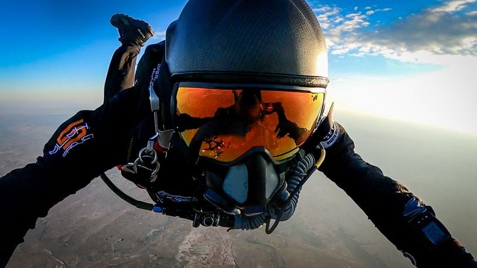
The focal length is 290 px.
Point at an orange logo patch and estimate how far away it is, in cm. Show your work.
Pixel: (71, 137)
Edge pixels: (50, 154), (87, 124)
Size in pixels = √((87 - 50)² + (154 - 124)²) = 48 px
True size ≈ 7.3 cm
Distance = focal length · true size / size in pixels = 290 · 7.3 / 48 = 44.1 cm
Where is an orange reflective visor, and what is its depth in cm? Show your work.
Pixel: (246, 119)
Edge pixels: (176, 122), (320, 114)
Size in pixels = √((320 - 176)² + (122 - 114)²) = 144 px
True size ≈ 18.2 cm
Distance = focal length · true size / size in pixels = 290 · 18.2 / 144 = 36.7 cm
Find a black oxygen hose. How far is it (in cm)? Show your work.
Pixel: (126, 196)
Edge pixels: (99, 176), (151, 210)
Size in pixels = √((151 - 99)² + (210 - 176)²) = 62 px
True size ≈ 10.6 cm
Distance = focal length · true size / size in pixels = 290 · 10.6 / 62 = 49.6 cm
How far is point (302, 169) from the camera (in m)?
0.45
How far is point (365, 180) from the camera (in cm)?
50.0
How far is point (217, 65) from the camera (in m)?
0.34
